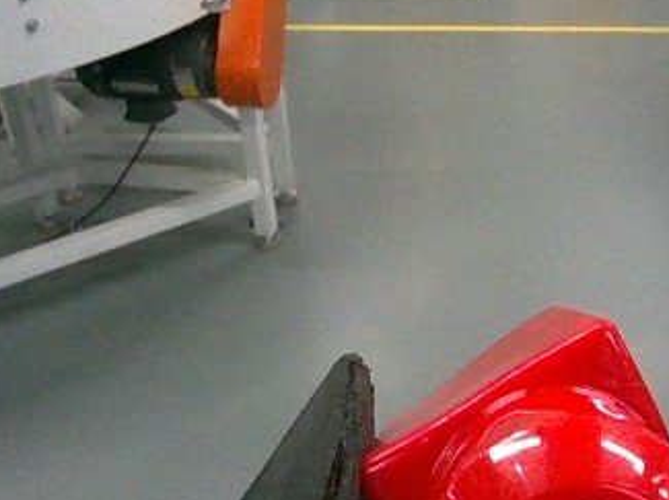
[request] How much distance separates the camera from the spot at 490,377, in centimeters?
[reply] 8.5 centimeters
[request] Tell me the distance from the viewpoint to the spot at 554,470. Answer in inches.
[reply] 2.6 inches
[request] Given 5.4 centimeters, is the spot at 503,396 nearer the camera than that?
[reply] Nope
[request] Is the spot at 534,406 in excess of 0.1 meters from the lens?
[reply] Nope
